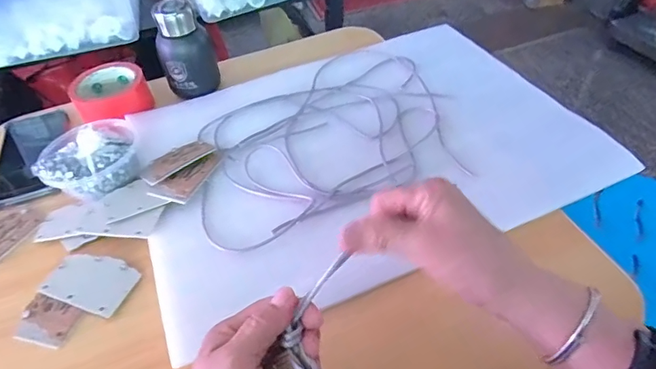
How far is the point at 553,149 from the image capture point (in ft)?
1.848

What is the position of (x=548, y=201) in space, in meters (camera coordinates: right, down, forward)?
(0.289, 0.023, 0.593)

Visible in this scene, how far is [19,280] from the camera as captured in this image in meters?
0.467

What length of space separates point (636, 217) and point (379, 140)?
61.2cm

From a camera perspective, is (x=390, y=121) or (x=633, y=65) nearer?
(x=390, y=121)

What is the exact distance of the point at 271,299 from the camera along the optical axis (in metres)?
0.298

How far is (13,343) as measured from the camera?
1.337ft

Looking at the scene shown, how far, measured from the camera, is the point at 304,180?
20.03 inches

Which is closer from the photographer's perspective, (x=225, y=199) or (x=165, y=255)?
(x=165, y=255)

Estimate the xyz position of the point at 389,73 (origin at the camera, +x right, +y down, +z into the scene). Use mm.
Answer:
(88, -160, 649)

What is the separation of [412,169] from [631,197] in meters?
0.603

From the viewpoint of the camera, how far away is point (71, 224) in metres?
0.492

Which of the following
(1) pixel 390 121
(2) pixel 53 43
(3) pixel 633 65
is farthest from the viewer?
(3) pixel 633 65

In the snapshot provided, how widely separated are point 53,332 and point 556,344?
0.417m

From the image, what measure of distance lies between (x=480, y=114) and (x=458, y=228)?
385 mm

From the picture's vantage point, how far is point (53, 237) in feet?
1.595

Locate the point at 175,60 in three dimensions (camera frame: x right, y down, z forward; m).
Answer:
(-0.207, -0.168, 0.614)

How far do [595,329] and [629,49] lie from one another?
2.069 metres

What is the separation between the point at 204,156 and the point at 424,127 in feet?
0.885

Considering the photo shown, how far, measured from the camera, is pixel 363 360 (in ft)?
1.234

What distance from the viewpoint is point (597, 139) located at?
0.525 metres

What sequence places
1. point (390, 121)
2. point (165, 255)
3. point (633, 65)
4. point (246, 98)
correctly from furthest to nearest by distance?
point (633, 65) → point (246, 98) → point (390, 121) → point (165, 255)

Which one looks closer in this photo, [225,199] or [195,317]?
[195,317]
